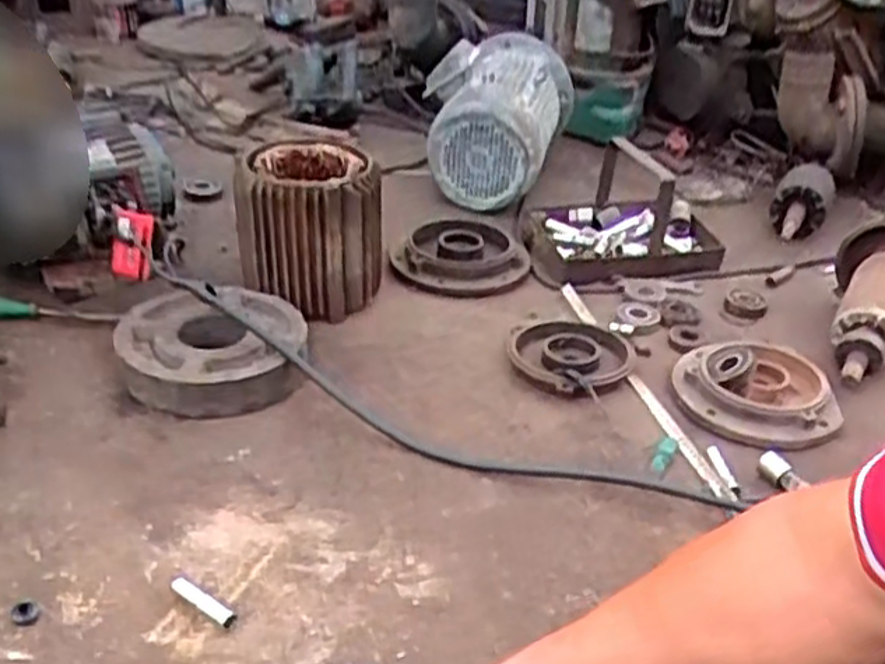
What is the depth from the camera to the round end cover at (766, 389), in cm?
125.6
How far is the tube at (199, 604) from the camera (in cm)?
94.6
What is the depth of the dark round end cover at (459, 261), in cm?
149.3
